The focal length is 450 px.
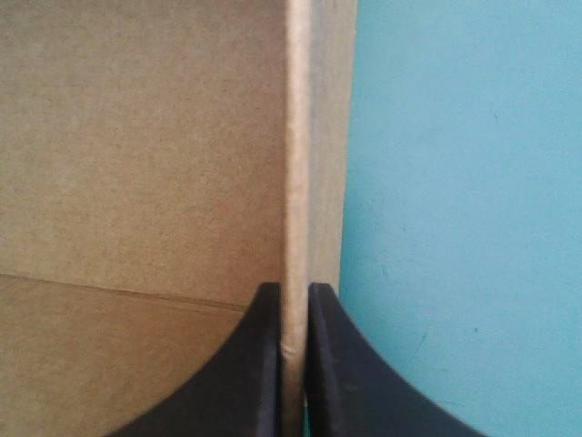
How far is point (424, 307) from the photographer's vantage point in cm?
34.3

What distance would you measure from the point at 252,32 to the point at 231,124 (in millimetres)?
39

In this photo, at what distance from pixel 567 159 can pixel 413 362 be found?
198mm

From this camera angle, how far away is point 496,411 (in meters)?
0.318

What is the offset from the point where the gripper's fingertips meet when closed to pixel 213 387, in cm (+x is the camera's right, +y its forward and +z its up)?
(-1.4, -5.0, 0.2)

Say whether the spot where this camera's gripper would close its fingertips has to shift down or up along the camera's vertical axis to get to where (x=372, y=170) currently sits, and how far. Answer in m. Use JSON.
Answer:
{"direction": "up", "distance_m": 0.054}

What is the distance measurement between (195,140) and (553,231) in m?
0.284

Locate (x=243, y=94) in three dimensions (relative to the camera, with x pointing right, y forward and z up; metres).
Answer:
(-0.020, 0.191, 0.044)

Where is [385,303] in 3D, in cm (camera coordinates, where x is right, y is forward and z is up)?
(7.4, 34.9, -8.2)

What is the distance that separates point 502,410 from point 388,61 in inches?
11.32

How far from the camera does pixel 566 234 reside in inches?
13.42

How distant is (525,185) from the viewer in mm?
354

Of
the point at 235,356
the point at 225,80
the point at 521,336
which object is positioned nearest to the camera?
the point at 235,356

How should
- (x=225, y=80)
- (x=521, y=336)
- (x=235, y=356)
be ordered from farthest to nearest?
1. (x=521, y=336)
2. (x=225, y=80)
3. (x=235, y=356)

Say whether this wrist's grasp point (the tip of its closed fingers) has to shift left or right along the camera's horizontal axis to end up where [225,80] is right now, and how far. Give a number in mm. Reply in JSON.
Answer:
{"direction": "left", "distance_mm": 29}

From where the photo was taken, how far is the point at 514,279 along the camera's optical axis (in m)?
0.338

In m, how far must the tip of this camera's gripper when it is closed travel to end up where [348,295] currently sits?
0.241

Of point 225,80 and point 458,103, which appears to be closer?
point 225,80

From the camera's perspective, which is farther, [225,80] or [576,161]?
[576,161]

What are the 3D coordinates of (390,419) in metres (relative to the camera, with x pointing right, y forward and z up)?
(0.014, 0.063, -0.031)

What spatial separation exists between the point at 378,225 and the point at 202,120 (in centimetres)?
20.8

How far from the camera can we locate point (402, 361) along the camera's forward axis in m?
0.336

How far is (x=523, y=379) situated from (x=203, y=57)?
304mm

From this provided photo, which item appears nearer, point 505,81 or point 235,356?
point 235,356

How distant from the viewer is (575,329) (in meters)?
0.324

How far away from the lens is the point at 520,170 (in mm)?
358

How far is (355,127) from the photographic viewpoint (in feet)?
1.275
